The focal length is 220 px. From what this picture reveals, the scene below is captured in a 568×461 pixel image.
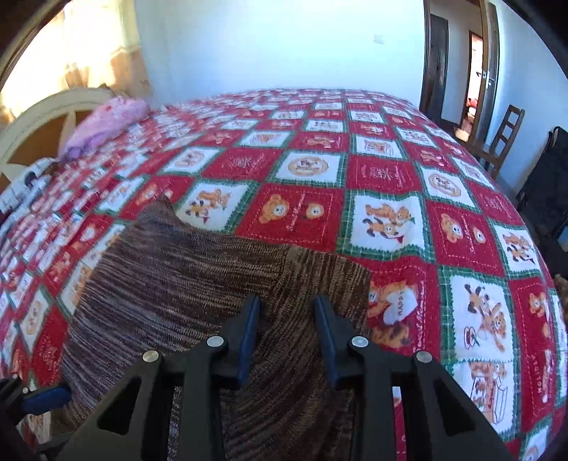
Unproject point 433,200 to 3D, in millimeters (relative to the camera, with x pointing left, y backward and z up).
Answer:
(-169, -208, 45)

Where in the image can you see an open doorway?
(476,71)

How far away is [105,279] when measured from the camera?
0.137 metres

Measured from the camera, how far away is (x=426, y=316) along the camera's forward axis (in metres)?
0.121

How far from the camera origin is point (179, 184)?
27.1cm

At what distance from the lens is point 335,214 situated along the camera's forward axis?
20.2cm

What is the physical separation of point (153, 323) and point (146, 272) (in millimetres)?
45

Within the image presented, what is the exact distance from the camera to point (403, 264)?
154 mm

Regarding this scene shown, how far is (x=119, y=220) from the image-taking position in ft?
0.752

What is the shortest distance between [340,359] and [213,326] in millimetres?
86

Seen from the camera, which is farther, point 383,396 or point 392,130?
point 392,130

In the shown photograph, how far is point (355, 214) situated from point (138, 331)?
21.0cm

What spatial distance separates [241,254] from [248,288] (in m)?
0.029

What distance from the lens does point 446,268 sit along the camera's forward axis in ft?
0.477

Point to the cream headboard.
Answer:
(32,117)

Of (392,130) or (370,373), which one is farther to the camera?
(392,130)

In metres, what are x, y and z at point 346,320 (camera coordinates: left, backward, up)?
(-0.027, -0.094, -0.038)

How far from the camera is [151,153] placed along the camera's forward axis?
0.401m

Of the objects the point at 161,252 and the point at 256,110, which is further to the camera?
the point at 256,110
